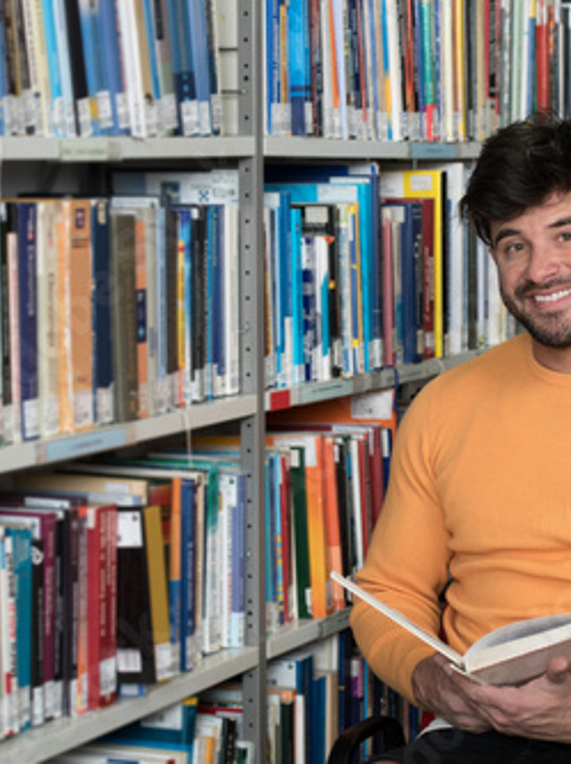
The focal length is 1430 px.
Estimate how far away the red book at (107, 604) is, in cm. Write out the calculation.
Endpoints: (108, 505), (107, 705)
Actual span ≈ 27.2 cm
Apparent span = √((108 - 107)² + (705 - 505)²) = 200 px
Distance from the camera = focal length × actual span / apparent span = 1430 × 27.2 / 200 = 194.5 cm
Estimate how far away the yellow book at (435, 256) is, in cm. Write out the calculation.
Endpoints: (433, 169), (433, 356)
Actual span ≈ 35.2 cm
Apparent span = 356 - 169 = 187 px
Distance from the camera = focal length × actual span / apparent span = 1430 × 35.2 / 187 = 269.2 cm
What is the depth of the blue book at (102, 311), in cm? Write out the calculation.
Endpoints: (100, 199), (104, 424)
Actual span ≈ 30.0 cm
Apparent span = √((104 - 100)² + (424 - 199)²) = 225 px
Distance from the camera = focal length × actual span / apparent span = 1430 × 30.0 / 225 = 190.7 cm
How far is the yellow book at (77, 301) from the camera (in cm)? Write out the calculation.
Endpoints: (74, 199), (75, 431)
Actual span ≈ 30.3 cm
Apparent span = √((75 - 74)² + (431 - 199)²) = 232 px
Distance from the camera = focal length × actual span / apparent span = 1430 × 30.3 / 232 = 186.8 cm
